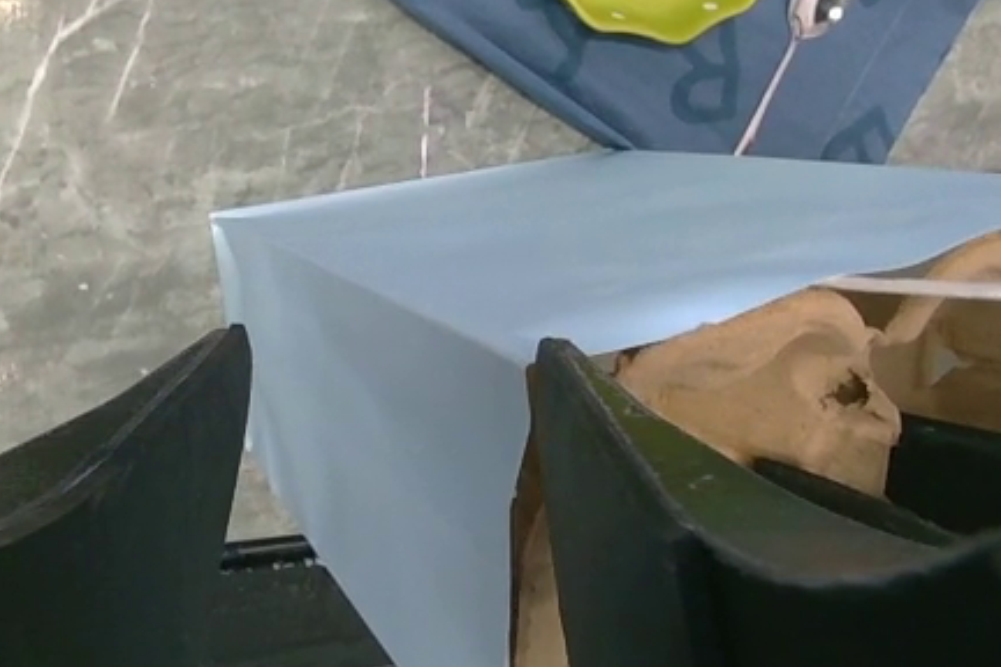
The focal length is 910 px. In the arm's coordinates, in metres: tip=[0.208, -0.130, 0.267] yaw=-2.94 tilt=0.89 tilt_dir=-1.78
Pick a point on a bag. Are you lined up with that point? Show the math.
Bag: pixel (395, 306)
Going straight down, the gripper lands at: (141, 235)
Gap right in the image: about 0.021 m
Gap up in the image: about 0.000 m
Image right, in the arm's axes = (cos(yaw), sin(yaw)) = (cos(-2.94), sin(-2.94)) = (-0.980, -0.200)
Image up, in the arm's axes = (-sin(yaw), cos(yaw)) = (0.200, -0.980)
Move = gap right * image right + gap up * image up = 0.021 * (-0.980, -0.200) + 0.000 * (0.200, -0.980) = (-0.021, -0.004) m
Target = tip + move = (0.208, -0.130) + (-0.021, -0.004) = (0.187, -0.134) m
Distance to move = sqrt((-0.021)^2 + (-0.004)^2) = 0.021 m
Lined up (within 0.02 m)? 0.021 >= 0.02, so no
